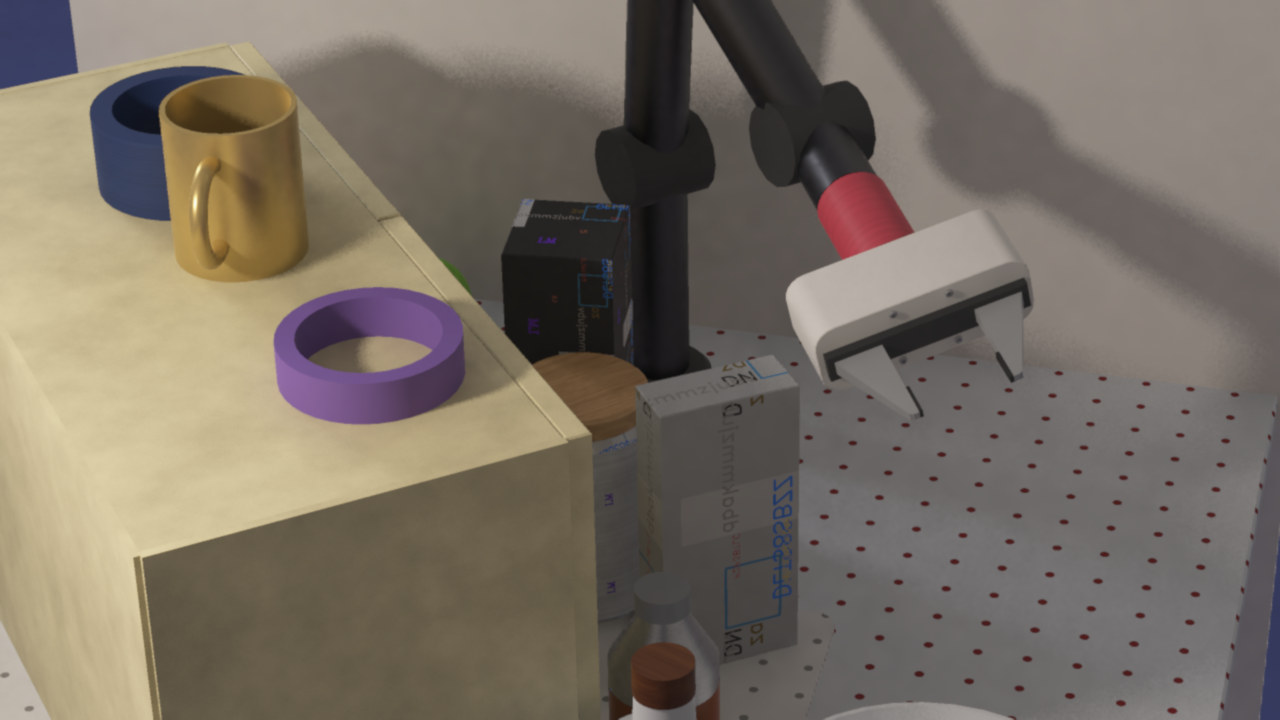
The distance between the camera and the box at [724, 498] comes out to 1.76m.
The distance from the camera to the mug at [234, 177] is 1.65m.
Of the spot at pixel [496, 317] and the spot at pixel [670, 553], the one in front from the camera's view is the spot at pixel [670, 553].
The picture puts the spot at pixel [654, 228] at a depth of 1.98m.
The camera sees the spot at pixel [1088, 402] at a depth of 2.07m.
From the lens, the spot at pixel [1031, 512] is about 1.96m away.
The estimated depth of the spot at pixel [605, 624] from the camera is 1.86m.
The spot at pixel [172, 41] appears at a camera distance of 2.16m.
